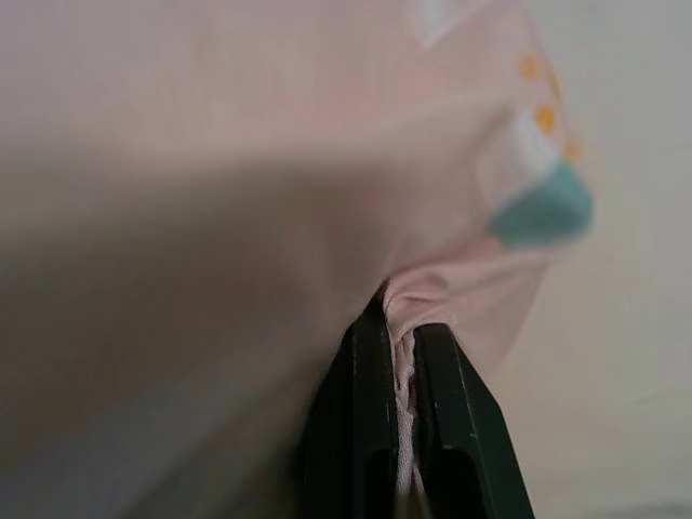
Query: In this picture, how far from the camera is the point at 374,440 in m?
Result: It's 0.066 m away.
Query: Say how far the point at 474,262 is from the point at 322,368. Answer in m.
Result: Best guess: 0.043 m.
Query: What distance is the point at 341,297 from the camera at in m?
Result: The point at 341,297 sits about 0.083 m away.
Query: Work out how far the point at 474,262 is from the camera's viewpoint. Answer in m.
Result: 0.099 m from the camera.
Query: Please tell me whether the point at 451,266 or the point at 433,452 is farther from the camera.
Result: I'd go with the point at 451,266.
